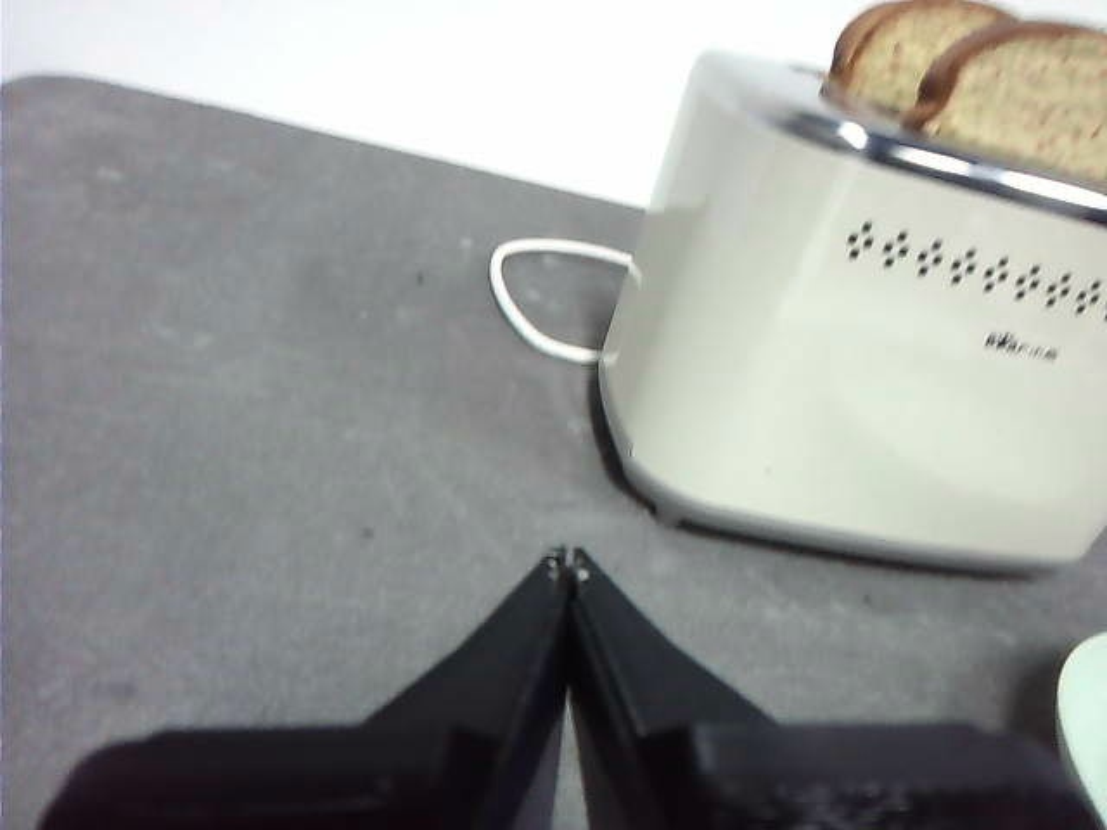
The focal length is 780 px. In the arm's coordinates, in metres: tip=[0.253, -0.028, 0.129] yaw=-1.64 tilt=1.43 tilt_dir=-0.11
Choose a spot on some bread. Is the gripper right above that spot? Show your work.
Bread: pixel (1033, 104)
Spot straight below the gripper: below the picture
Offset right in the picture ≈ 0.152 m
Offset up in the picture ≈ 0.199 m
Picture right, in the arm's axes = (cos(yaw), sin(yaw)) = (cos(-1.64), sin(-1.64)) = (-0.069, -0.998)
Picture up, in the arm's axes = (-sin(yaw), cos(yaw)) = (0.998, -0.069)
Move = offset right * picture right + offset up * picture up = 0.152 * (-0.069, -0.998) + 0.199 * (0.998, -0.069) = (0.188, -0.165) m
New position = tip + move = (0.253, -0.028) + (0.188, -0.165) = (0.441, -0.193) m
Length of the move = sqrt(0.188^2 + (-0.165)^2) = 0.250 m
Lined up (within 0.02 m)? 0.250 >= 0.02, so no
